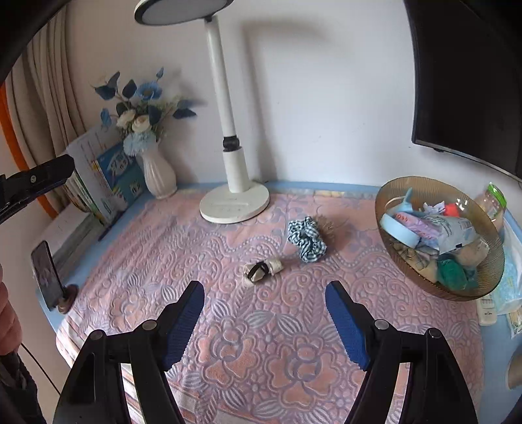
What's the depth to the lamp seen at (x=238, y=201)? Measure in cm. 42.5
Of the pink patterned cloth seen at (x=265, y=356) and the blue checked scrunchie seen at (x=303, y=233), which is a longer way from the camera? blue checked scrunchie
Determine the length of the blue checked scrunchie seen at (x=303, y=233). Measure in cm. 7.2
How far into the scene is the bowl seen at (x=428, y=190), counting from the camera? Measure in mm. 297
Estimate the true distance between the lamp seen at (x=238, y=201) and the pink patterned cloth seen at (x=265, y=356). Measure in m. 0.311
